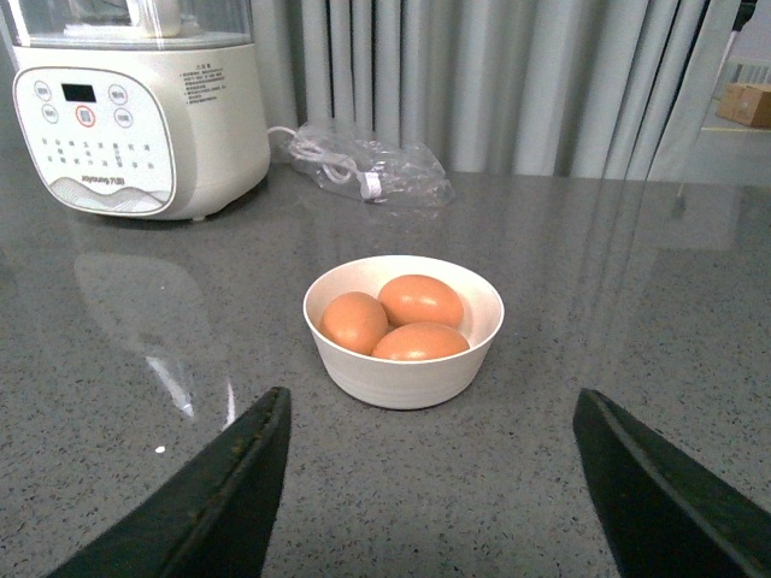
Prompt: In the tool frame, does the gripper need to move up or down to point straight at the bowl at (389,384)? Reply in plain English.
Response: To aim directly at the bowl at (389,384), the end effector must shift, in its own frame, down.

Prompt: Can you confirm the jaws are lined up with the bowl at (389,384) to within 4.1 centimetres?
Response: no

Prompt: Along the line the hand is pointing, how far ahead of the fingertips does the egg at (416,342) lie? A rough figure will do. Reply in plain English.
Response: The egg at (416,342) lies ahead of the gripper tips, along the gripper axis, by 13 centimetres.

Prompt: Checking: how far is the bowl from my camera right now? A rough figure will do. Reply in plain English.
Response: The bowl has a depth from the camera of 25 centimetres.

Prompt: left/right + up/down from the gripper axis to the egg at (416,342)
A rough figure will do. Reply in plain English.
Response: The sideways and vertical offset from the gripper's axis to the egg at (416,342) is 1 centimetre to the right and 8 centimetres down.

